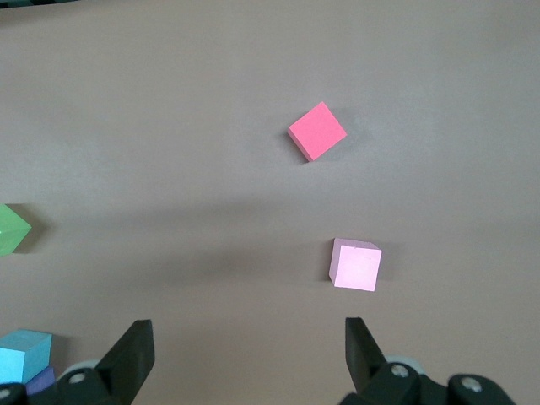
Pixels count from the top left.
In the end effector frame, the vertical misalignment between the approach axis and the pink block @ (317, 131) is 13cm up.
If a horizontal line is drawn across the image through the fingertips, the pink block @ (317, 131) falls above it.
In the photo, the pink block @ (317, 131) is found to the right of the gripper.
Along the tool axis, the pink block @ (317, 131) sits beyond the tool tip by 31cm.
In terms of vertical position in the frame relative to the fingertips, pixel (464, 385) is further down.
